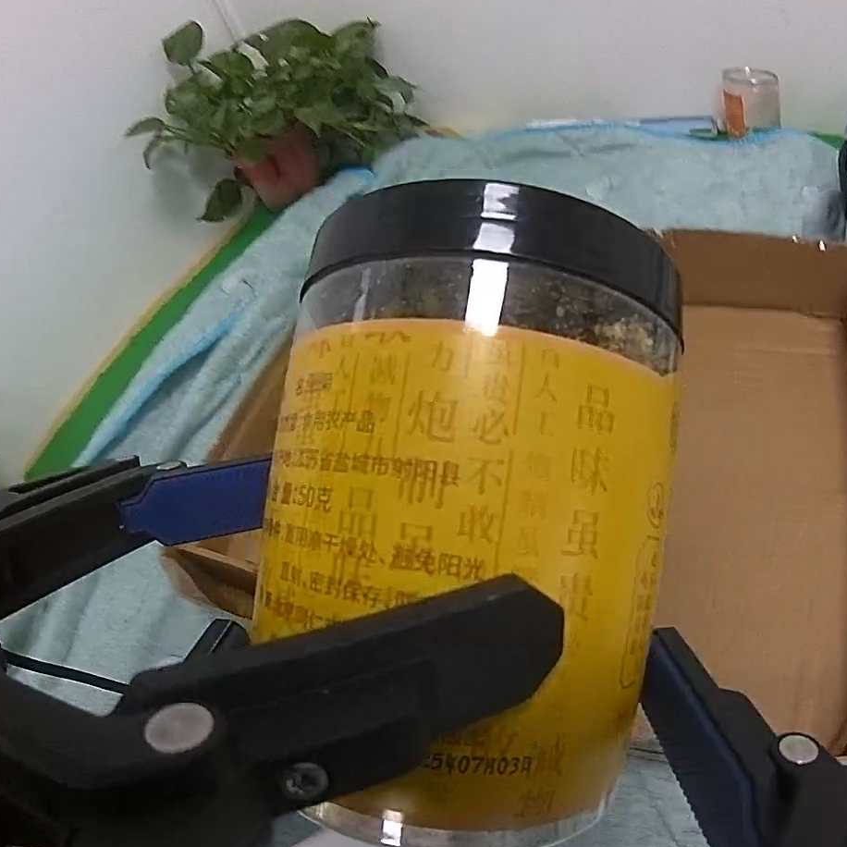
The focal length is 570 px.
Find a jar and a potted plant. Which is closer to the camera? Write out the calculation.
Jar: pixel (475, 416), depth ≈ 7.9 cm
Potted plant: pixel (296, 103), depth ≈ 71.3 cm
Comparison: 7.9 < 71.3
Closer to the camera: jar
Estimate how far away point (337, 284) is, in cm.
9.0
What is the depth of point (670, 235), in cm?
38.2
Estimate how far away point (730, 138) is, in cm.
63.3
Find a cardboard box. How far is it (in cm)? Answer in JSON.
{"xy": [789, 549], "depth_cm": 28.3}
